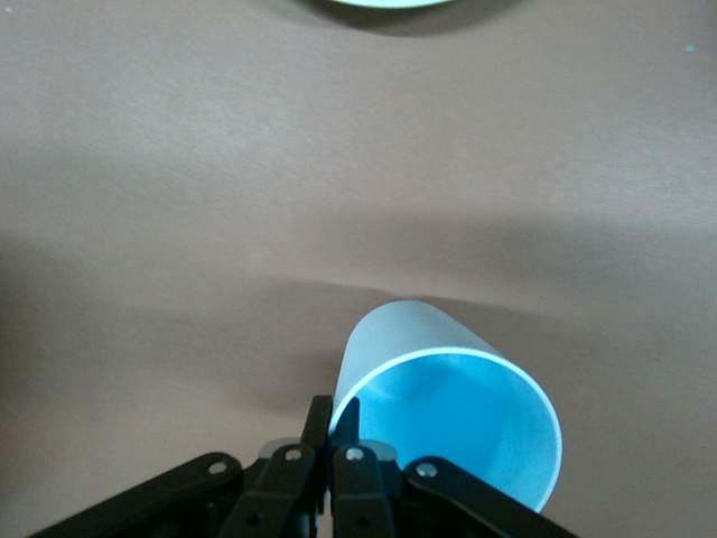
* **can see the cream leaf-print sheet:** no
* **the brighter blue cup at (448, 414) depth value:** 7.7 inches
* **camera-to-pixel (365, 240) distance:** 8.9 inches
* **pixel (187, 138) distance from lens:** 8.6 inches
